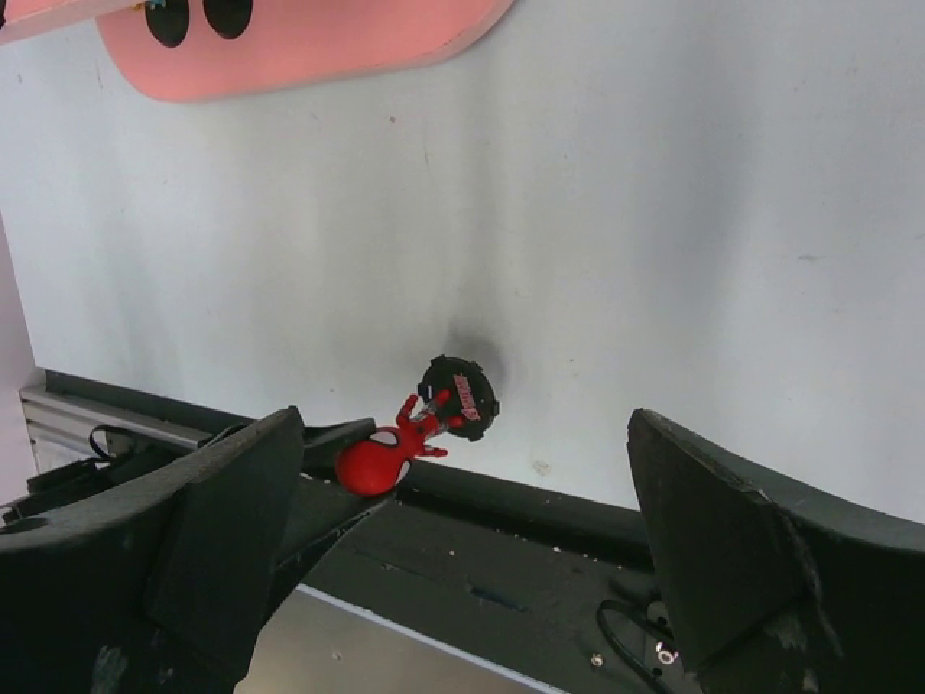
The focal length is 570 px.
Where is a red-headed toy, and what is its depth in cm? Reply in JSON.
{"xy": [460, 405], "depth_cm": 35.0}
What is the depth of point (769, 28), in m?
0.269
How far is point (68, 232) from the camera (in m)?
0.604
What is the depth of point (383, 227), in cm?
40.5
